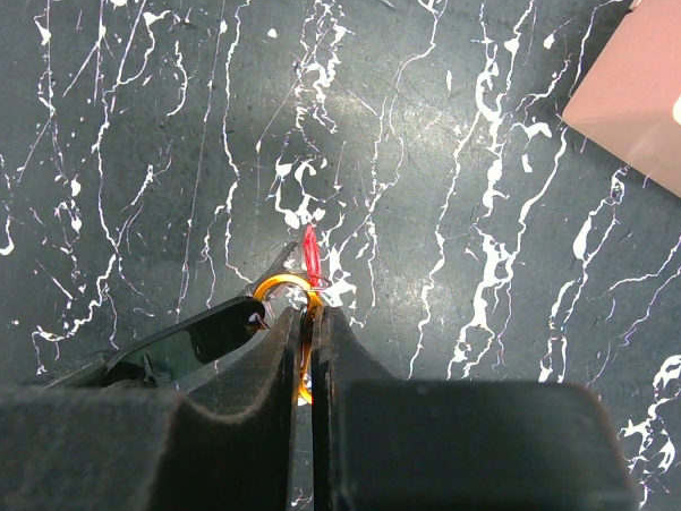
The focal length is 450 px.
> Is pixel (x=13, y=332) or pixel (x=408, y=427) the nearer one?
Pixel (x=408, y=427)
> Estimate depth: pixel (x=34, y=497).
1.1 in
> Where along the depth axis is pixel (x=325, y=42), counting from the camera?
9.8 in
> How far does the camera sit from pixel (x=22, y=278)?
10.9 in
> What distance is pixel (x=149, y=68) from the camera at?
9.7 in
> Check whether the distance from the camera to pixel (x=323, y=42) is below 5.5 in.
No
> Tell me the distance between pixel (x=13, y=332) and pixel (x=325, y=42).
10.6 in
